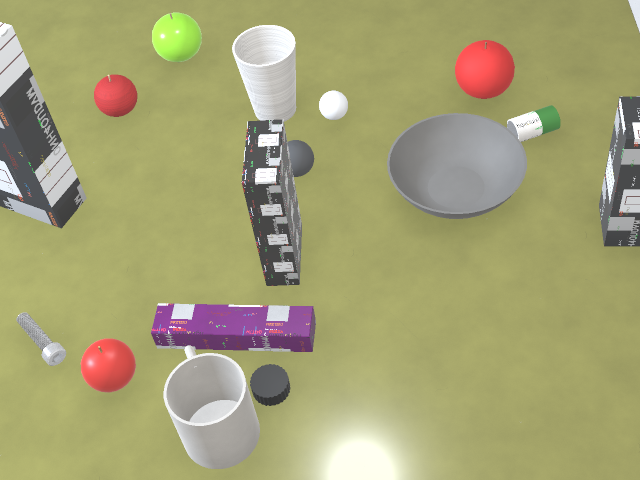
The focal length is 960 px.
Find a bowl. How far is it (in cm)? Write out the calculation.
Pixel: (457, 165)
Endpoints: (387, 166), (526, 166)
Size in pixels = 526 - 387 = 139 px
True size ≈ 17.0 cm
Distance from the camera = focal length × true size / size in pixels = 960 × 17.0 / 139 = 117.4 cm
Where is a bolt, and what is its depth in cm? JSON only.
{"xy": [42, 340], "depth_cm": 111.5}
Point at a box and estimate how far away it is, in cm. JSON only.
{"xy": [272, 201], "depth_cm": 103.5}
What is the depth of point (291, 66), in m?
1.265
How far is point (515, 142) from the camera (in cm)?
119.9
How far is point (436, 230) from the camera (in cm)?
118.4
